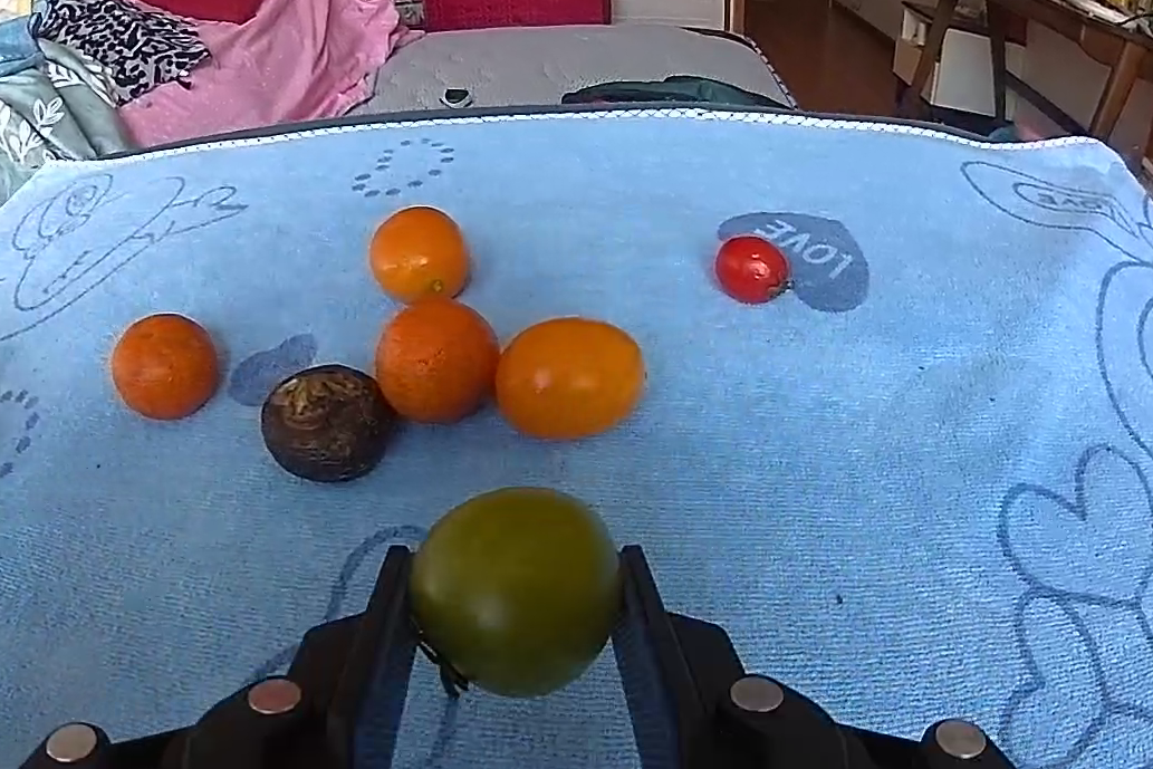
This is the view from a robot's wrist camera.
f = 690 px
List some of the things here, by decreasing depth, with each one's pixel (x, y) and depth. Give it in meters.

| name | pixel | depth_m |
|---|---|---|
| orange fruit | [418, 252] | 0.243 |
| red cherry tomato | [750, 269] | 0.232 |
| orange fruit | [164, 366] | 0.212 |
| dark brown round fruit | [333, 422] | 0.196 |
| orange fruit | [438, 359] | 0.194 |
| orange fruit | [559, 377] | 0.190 |

